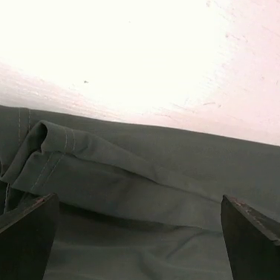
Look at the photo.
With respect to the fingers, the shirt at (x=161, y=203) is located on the right.
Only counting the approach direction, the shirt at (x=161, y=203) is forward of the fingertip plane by 5.4 cm.
